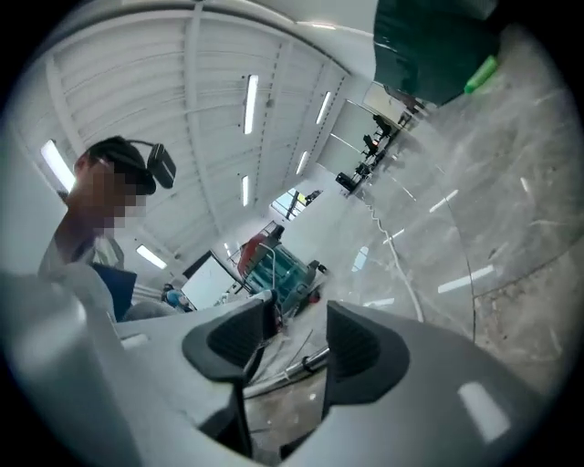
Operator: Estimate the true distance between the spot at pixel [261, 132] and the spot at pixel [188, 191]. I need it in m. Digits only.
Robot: 2.39
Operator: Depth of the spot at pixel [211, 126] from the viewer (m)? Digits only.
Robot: 2.02
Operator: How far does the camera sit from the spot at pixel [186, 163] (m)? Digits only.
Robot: 2.17
